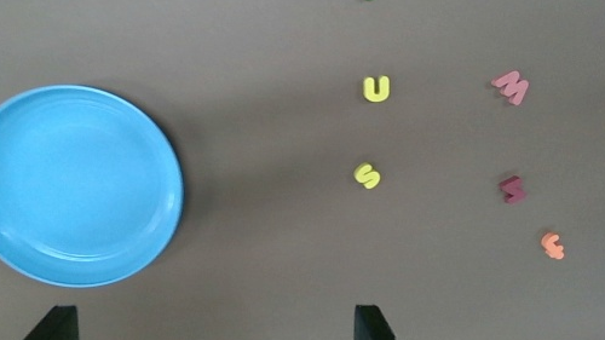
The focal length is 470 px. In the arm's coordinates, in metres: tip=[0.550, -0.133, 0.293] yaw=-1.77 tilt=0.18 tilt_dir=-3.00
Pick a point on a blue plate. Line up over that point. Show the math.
Blue plate: pixel (71, 174)
Going straight down, the gripper lands at: (216, 123)
Error right in the picture ≈ -0.138 m
Error up in the picture ≈ -0.043 m
Picture right, in the arm's axes = (cos(yaw), sin(yaw)) = (cos(-1.77), sin(-1.77)) = (-0.198, -0.980)
Picture up, in the arm's axes = (-sin(yaw), cos(yaw)) = (0.980, -0.198)
Move = error right * picture right + error up * picture up = -0.138 * (-0.198, -0.980) + (-0.043) * (0.980, -0.198) = (-0.015, 0.144) m
Target = tip + move = (0.550, -0.133) + (-0.015, 0.144) = (0.535, 0.011) m
Distance to move = sqrt((-0.015)^2 + 0.144^2) = 0.145 m
Lined up to begin with (within 0.02 m)? 0.145 >= 0.02, so no
